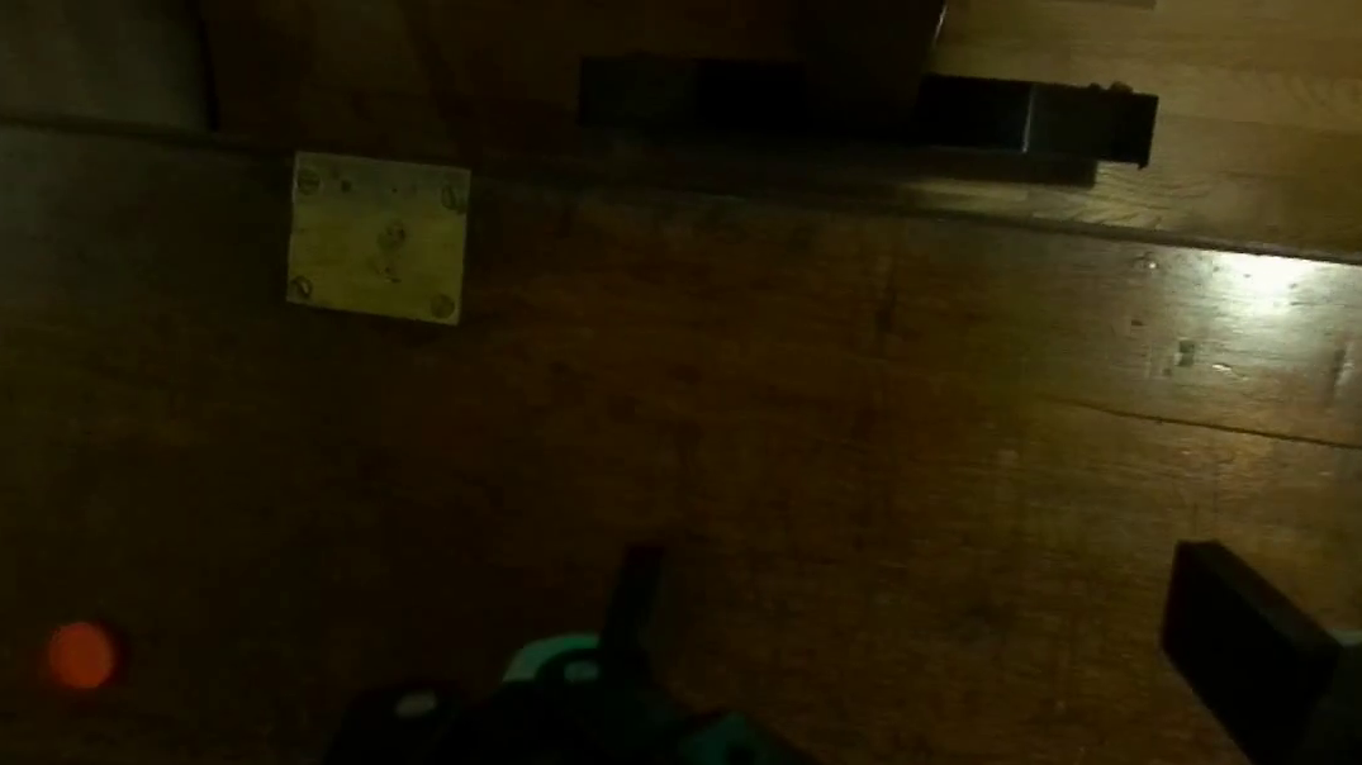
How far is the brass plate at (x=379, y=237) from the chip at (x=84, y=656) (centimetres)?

around 24 centimetres

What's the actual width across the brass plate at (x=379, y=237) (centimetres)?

around 8 centimetres

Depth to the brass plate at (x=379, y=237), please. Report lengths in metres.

around 0.40 metres

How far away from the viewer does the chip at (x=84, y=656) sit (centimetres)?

around 44 centimetres

